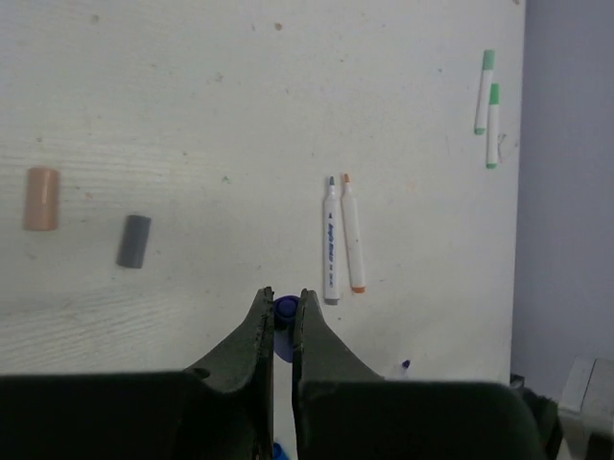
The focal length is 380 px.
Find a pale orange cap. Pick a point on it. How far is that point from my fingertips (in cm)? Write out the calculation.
Where the fingertips would meet: at (292, 294), depth ≈ 14.8 cm
Pale orange cap: at (43, 179), depth ≈ 17.9 cm
Ahead = object depth - fingertip depth = 17.9 - 14.8 = 3.1 cm
Right of the fingertips ≈ -12.3 cm
Down from the fingertips ≈ -5.0 cm
Distance = sqrt(ahead^2 + right^2 + down^2) = sqrt(3.1^2 + (-12.3)^2 + (-5.0)^2) = 13.6 cm
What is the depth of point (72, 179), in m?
0.194
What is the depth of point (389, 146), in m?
0.384
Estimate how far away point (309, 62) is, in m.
0.301
